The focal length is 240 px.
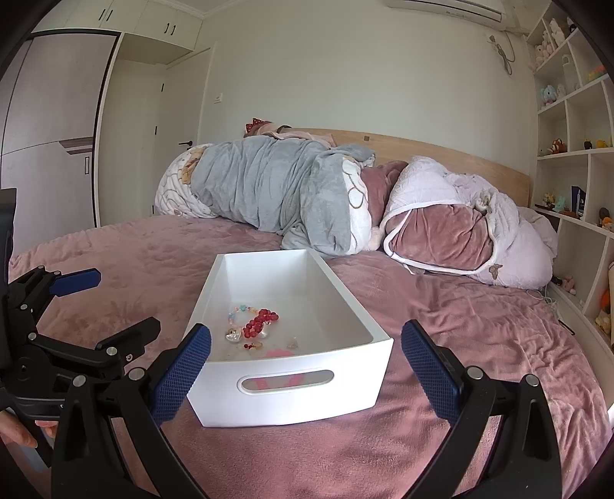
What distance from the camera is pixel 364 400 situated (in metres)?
0.211

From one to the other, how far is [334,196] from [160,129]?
2.469 m

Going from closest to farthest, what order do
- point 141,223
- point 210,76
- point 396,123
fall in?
point 141,223 → point 396,123 → point 210,76

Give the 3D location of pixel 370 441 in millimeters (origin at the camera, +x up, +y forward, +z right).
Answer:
(-209, 198, 72)

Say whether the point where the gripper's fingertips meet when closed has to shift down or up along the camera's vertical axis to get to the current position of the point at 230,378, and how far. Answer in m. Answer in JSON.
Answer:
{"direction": "down", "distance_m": 0.063}

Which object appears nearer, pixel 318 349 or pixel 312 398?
pixel 312 398

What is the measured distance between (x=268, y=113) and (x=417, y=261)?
4.644 ft

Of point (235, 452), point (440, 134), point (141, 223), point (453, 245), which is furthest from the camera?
point (440, 134)

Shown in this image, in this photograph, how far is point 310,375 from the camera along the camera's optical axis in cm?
19.0

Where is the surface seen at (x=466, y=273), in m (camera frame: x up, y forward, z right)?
(-0.061, 0.666, 0.540)

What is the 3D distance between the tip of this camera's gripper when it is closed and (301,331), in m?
0.251

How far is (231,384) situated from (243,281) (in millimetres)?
283

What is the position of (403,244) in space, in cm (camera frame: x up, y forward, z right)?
(3.6, 72.5, 31.4)

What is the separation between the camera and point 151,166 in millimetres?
2177

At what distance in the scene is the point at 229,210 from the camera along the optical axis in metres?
0.978

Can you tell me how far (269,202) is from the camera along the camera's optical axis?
91.2 centimetres

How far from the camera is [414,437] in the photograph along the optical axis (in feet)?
0.655

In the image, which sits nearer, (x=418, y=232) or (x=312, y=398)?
(x=312, y=398)

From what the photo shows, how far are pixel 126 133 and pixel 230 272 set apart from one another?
8.524 feet

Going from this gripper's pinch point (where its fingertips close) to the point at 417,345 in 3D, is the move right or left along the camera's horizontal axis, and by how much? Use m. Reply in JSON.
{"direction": "right", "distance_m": 0.049}

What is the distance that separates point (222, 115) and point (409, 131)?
1449mm

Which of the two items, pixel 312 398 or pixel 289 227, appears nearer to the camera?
pixel 312 398

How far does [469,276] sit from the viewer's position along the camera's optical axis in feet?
2.312

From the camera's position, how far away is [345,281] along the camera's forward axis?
524 millimetres

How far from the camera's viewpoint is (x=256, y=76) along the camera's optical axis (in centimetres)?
140.4

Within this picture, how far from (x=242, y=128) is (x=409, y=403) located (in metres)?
1.869

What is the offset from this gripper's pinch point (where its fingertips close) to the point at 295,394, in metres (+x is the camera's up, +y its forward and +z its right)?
(-0.089, 0.057, -0.011)
